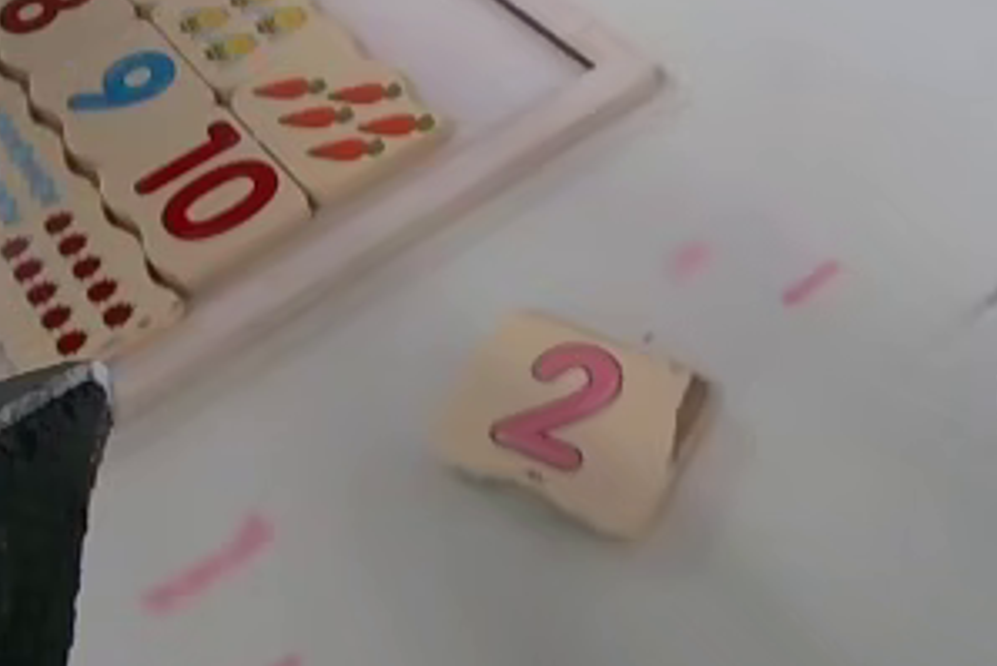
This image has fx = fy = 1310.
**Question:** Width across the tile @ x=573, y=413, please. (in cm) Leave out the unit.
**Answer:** 3.5

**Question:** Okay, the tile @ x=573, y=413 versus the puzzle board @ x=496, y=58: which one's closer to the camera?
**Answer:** tile

